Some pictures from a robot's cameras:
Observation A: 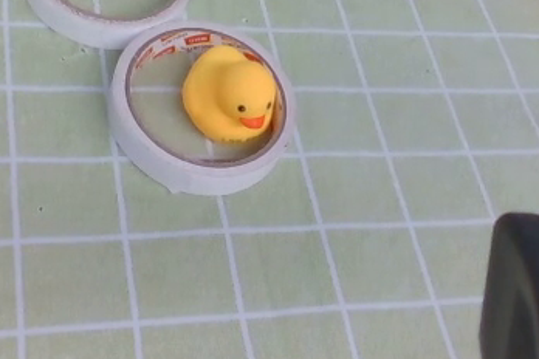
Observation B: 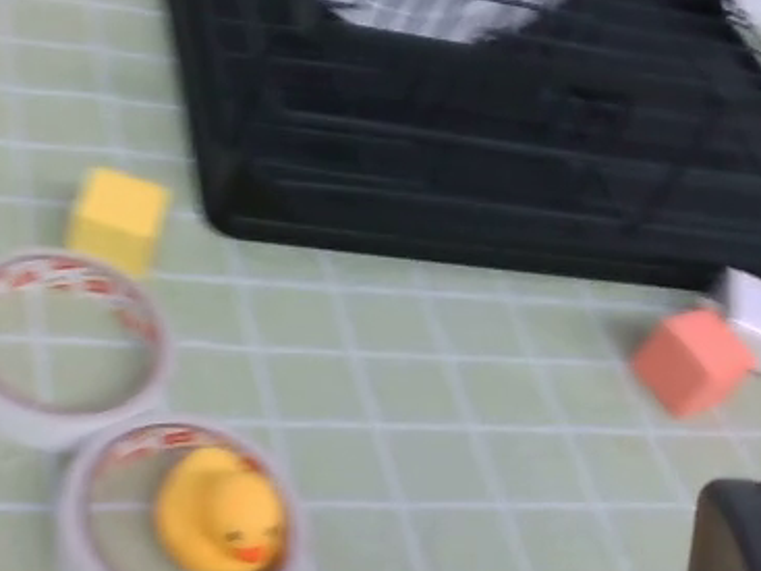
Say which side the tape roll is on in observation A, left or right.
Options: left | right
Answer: left
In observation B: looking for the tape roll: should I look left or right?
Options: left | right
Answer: left
